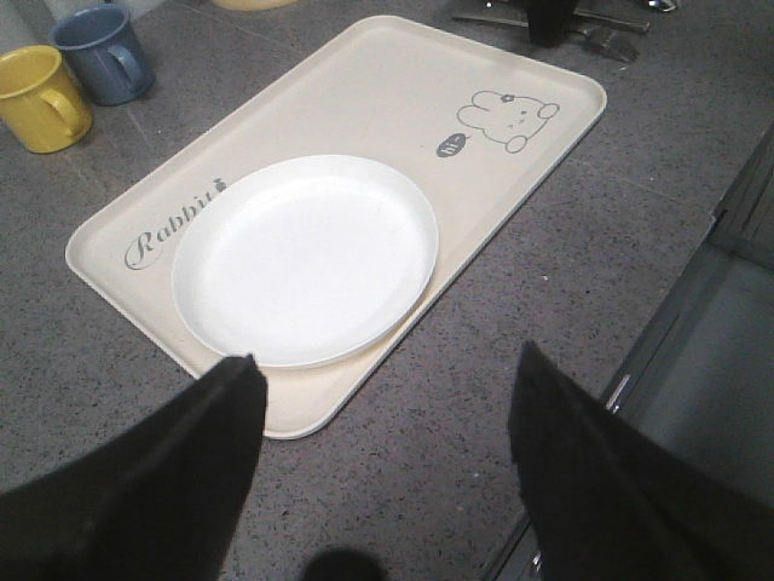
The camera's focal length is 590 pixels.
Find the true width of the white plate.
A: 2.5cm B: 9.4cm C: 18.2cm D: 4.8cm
C

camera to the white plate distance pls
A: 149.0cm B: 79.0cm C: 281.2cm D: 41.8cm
D

